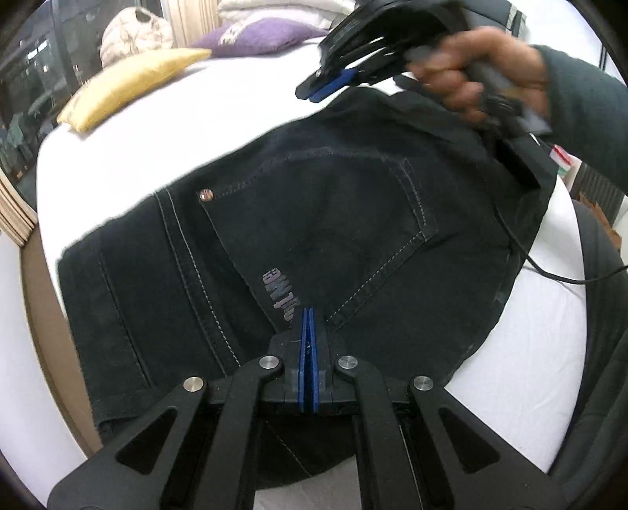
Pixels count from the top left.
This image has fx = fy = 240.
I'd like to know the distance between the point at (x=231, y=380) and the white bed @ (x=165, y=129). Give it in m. 0.409 m.
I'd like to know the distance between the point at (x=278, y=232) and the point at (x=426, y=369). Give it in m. 0.137 m.
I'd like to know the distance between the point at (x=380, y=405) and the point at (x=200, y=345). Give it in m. 0.112 m.
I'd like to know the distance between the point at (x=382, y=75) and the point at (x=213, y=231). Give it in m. 0.248 m.
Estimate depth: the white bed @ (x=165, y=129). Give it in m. 0.312 m.
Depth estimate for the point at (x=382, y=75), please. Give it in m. 0.213 m.
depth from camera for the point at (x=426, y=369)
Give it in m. 0.131 m.
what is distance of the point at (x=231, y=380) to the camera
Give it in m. 0.072 m.
